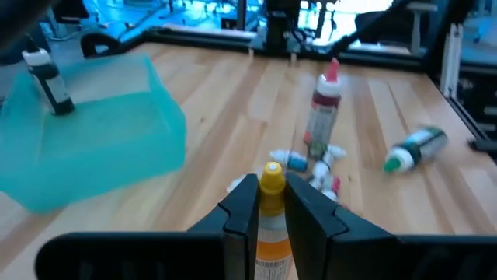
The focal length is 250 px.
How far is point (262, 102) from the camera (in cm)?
45.2
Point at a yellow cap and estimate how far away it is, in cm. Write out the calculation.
Position in the image: (272, 183)
Endpoints: (272, 162), (272, 215)
Size in pixels = 215 - 162 = 53 px
Physical size ≈ 2.2 cm
Distance from the camera = focal length * physical size / size in pixels = 250 * 2.2 / 53 = 10.4 cm
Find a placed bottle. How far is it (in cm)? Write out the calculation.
Position in the image: (425, 143)
Endpoints: (406, 138), (420, 161)
Size in pixels = sqrt((420 - 406)^2 + (161 - 138)^2) = 27 px
Physical size ≈ 3.3 cm
Distance from the camera = focal length * physical size / size in pixels = 250 * 3.3 / 27 = 30.6 cm
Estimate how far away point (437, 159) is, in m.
0.34
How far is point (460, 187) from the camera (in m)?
0.30
